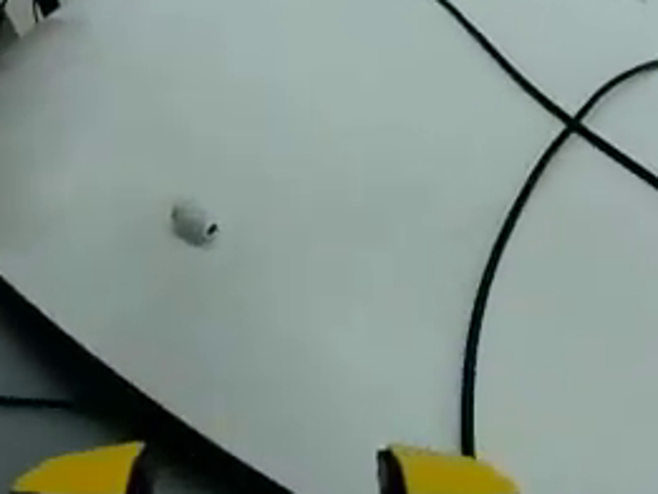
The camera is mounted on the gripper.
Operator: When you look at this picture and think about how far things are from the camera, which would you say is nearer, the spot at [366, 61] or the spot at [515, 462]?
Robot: The spot at [515, 462] is closer.
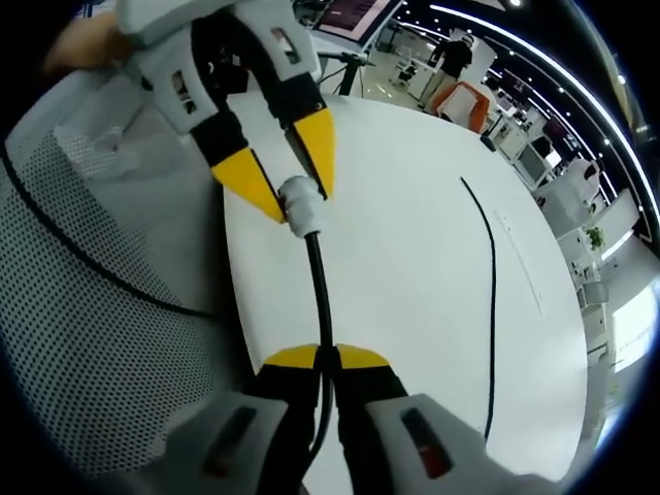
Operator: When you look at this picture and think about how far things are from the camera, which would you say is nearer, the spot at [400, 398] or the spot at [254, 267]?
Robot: The spot at [400, 398] is closer.
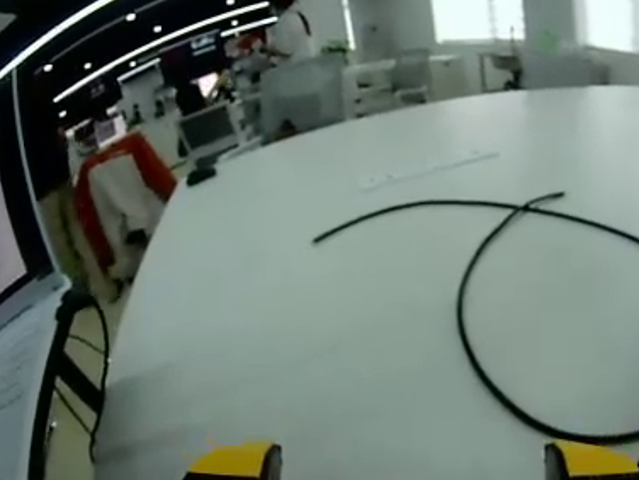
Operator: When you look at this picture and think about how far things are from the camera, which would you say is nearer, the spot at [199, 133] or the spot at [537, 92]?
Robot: The spot at [537, 92] is closer.
